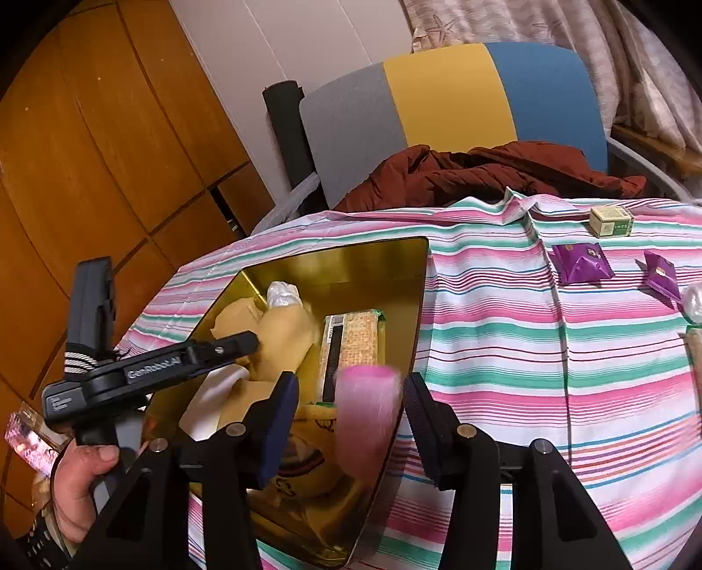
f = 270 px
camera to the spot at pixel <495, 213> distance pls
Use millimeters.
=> 321
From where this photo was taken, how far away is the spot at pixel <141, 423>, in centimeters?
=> 13.0
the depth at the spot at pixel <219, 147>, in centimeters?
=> 108.0
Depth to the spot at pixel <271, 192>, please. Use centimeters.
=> 145.0
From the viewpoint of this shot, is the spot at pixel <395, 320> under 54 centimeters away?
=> Yes.
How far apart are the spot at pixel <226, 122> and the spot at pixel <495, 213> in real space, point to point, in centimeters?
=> 145.8
